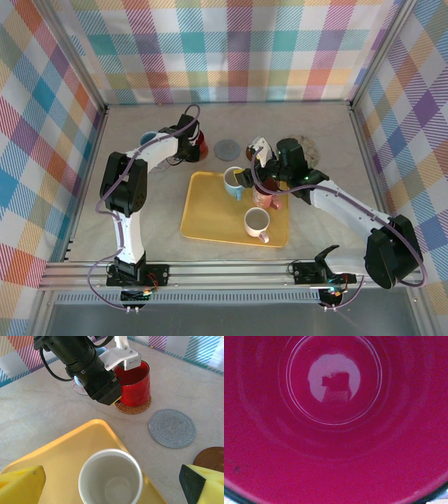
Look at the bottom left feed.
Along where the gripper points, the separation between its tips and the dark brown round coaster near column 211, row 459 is 0.135 meters.
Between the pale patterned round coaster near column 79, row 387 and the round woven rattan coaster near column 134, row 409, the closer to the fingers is the round woven rattan coaster.
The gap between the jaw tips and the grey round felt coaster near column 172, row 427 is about 0.267 meters.
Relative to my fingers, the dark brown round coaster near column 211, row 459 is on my right.
